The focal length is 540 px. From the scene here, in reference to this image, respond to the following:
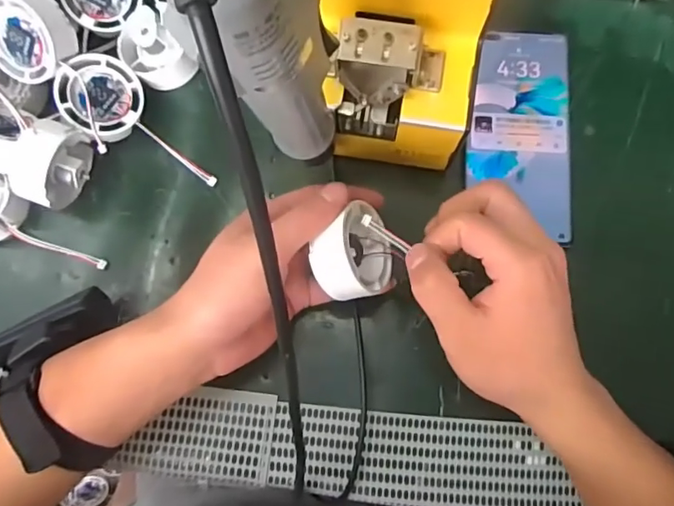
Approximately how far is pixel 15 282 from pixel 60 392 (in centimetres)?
12.6

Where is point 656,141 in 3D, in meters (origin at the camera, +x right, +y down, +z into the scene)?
(0.231, -0.081, 0.381)

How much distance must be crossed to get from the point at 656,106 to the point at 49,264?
45.0 cm

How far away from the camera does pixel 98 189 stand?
391 millimetres

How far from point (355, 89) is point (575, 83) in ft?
0.628

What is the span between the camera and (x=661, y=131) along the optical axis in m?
0.383

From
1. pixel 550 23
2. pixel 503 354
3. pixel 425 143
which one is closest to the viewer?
pixel 503 354

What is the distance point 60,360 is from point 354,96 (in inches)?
8.68

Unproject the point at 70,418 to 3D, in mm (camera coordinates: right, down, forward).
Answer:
(-141, 88, 289)

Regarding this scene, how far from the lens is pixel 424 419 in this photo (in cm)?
35.2

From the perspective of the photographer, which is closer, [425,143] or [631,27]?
[425,143]

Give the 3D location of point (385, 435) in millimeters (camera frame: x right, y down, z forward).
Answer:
(33, 121, 355)

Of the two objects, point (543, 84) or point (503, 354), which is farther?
point (543, 84)

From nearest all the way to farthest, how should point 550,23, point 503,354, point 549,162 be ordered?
1. point 503,354
2. point 549,162
3. point 550,23

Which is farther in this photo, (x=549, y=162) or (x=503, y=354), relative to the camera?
(x=549, y=162)

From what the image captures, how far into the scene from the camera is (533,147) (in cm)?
37.4

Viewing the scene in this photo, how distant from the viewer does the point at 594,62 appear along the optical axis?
0.396m

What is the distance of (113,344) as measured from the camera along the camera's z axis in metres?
0.288

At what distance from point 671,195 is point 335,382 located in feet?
0.892

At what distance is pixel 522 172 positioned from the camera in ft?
1.214

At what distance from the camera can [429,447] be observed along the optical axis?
357 mm

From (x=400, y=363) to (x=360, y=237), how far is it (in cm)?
9.7

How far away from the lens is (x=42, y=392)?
0.292 metres
